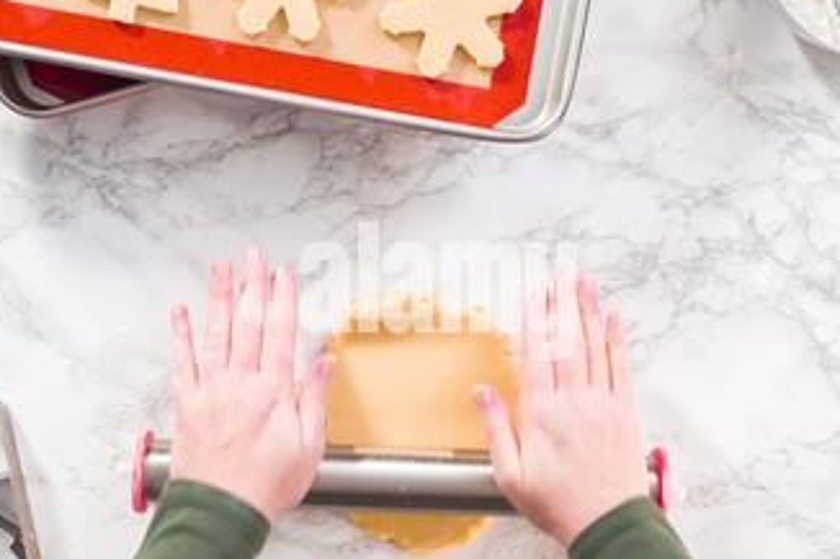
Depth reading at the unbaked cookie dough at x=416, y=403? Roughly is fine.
122cm
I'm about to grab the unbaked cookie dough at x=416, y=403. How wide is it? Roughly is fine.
13cm
